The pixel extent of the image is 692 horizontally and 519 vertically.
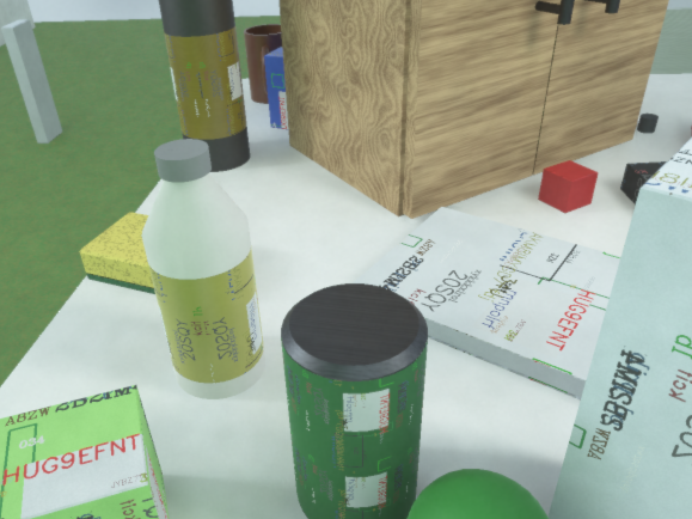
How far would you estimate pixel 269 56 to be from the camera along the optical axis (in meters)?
0.753

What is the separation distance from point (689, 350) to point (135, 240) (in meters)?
0.421

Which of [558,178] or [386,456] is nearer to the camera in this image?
[386,456]

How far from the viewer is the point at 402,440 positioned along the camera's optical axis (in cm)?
27.9

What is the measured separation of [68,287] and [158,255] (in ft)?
5.276

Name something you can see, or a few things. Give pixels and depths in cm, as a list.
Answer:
- bottle (203, 276): 34.5 cm
- can (355, 407): 25.6 cm
- block (568, 185): 58.2 cm

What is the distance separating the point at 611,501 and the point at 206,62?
53.9 cm

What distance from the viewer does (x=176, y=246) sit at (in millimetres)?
336

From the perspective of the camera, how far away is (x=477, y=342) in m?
0.425

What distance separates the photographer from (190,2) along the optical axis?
1.954 ft

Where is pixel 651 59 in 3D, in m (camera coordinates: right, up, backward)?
(0.326, 0.214, -0.681)

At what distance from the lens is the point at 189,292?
0.349 m

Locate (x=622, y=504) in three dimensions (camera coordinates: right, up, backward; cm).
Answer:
(12.0, -10.6, -27.2)

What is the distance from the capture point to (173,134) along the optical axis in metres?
2.781

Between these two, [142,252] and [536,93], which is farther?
[536,93]

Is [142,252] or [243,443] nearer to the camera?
[243,443]

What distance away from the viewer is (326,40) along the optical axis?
23.88 inches

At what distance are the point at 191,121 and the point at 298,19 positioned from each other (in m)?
0.157
